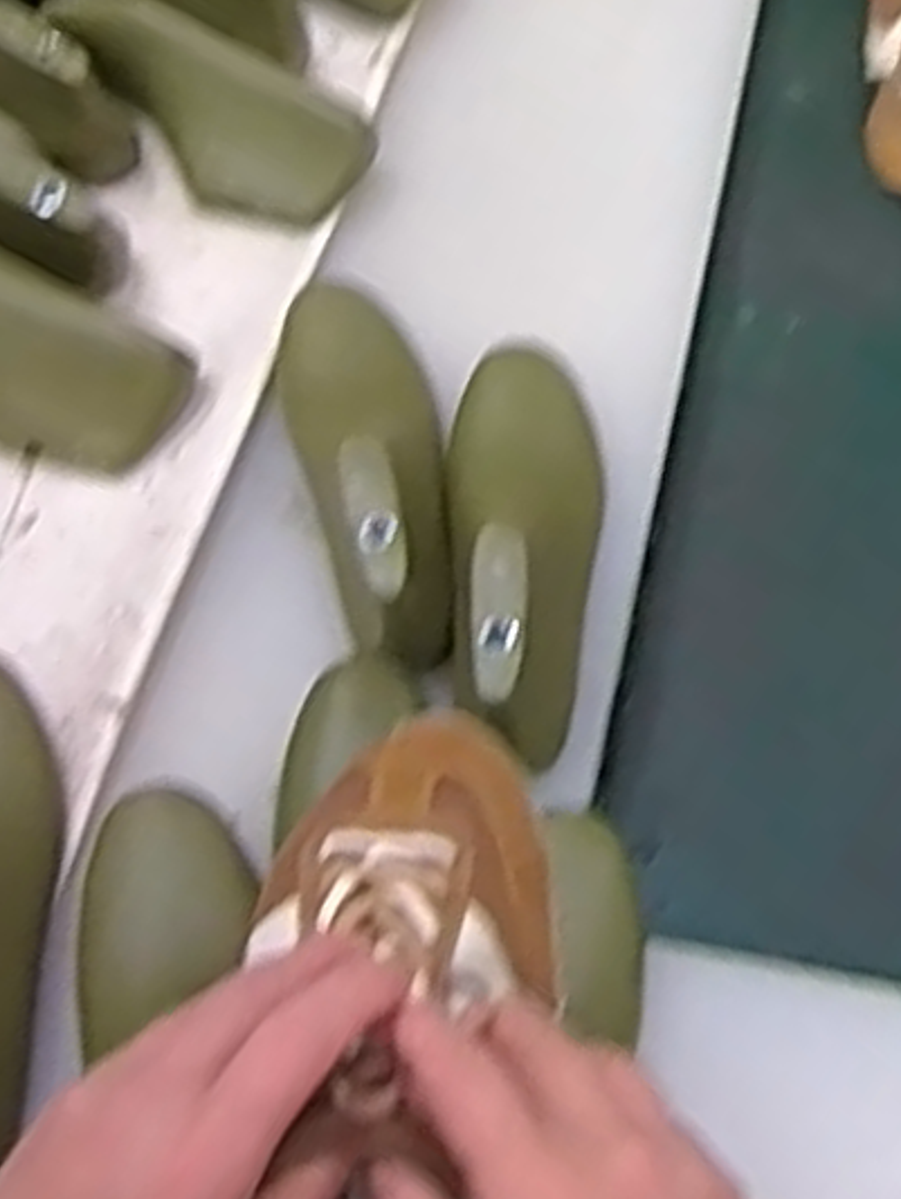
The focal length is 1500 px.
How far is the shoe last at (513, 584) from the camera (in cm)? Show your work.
Opposite edges: (521, 343), (521, 762)
Physical span: about 21.1 cm
Apparent span = 762 - 343 = 419 px
Distance = focal length * physical span / apparent span = 1500 * 21.1 / 419 = 75.5 cm
